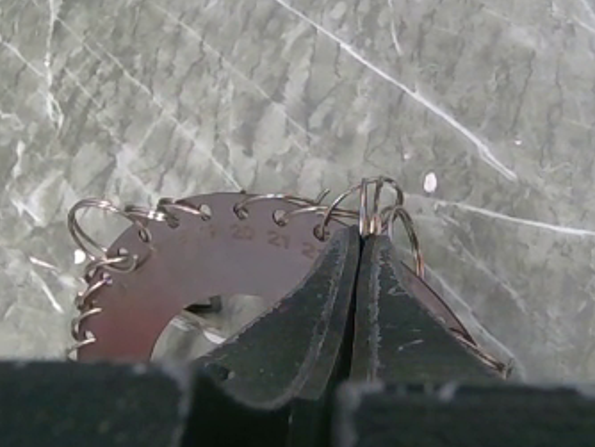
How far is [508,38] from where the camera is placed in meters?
0.284

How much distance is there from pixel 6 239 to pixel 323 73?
0.487ft

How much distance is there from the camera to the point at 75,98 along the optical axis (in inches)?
12.93

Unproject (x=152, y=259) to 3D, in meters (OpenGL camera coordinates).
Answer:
(-0.042, -0.010, -0.213)

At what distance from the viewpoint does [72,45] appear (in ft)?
1.124

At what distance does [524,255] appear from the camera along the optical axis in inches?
9.69

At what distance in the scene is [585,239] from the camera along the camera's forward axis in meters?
0.243

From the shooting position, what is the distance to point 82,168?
311mm

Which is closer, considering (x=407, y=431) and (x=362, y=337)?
(x=407, y=431)

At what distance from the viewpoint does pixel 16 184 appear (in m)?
0.317

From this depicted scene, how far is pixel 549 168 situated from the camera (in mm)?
256

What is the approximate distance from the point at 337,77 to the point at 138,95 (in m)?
0.091

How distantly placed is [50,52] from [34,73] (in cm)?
1.3

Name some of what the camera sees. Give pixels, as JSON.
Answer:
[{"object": "keyring", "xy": [209, 244]}]

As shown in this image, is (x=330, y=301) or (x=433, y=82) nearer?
(x=330, y=301)

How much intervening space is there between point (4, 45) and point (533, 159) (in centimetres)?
25.8

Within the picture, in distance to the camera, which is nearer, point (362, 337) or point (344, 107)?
point (362, 337)

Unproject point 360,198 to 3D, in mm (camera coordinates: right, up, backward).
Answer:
(25, 10, -269)
